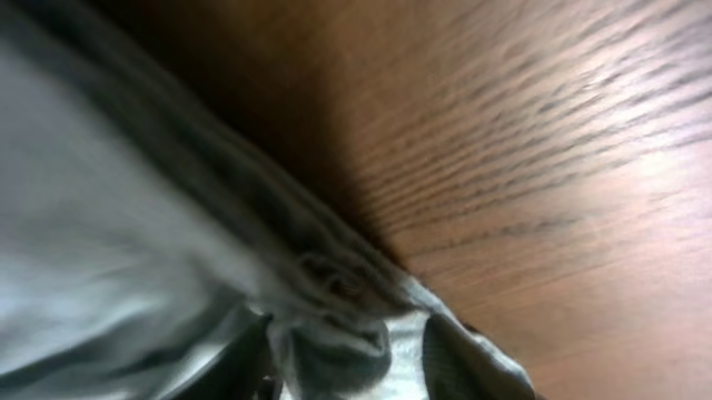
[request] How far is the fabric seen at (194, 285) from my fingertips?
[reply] 42 millimeters
